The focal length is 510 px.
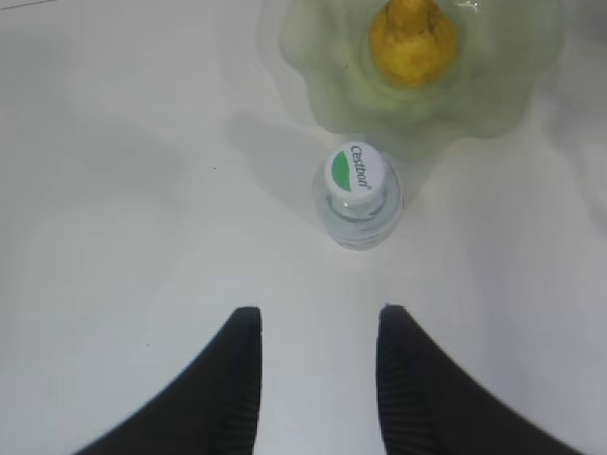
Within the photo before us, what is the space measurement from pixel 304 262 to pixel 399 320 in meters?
0.325

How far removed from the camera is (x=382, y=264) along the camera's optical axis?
42.8 cm

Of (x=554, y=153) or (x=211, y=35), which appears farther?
(x=211, y=35)

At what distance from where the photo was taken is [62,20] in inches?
19.35

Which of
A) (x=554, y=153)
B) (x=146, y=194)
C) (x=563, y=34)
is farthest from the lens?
(x=146, y=194)

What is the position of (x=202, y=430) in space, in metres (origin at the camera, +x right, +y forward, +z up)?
(-0.014, 0.072, -0.028)

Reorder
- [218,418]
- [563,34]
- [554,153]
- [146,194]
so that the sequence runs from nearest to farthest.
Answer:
[218,418] → [563,34] → [554,153] → [146,194]

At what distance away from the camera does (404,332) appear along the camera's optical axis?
0.103 m

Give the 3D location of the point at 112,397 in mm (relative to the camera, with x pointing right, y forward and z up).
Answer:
(-160, 440, -142)

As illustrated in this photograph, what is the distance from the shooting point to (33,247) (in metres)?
0.464

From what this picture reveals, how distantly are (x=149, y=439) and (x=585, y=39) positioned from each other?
0.486 meters

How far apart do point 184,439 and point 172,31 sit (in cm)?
47.2

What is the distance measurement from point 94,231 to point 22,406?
0.158 meters

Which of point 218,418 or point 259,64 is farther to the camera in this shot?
point 259,64

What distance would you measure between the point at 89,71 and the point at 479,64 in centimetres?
35.6

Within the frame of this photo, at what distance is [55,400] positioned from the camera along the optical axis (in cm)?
44.4

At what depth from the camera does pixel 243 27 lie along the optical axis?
18.55 inches

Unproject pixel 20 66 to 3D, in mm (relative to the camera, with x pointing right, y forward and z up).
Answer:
(-270, 490, 154)

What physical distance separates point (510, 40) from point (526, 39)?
0.048ft

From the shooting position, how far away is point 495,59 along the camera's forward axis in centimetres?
43.4

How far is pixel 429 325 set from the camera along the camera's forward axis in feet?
1.369

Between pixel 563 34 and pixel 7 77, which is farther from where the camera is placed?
pixel 7 77

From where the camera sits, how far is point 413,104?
442 mm
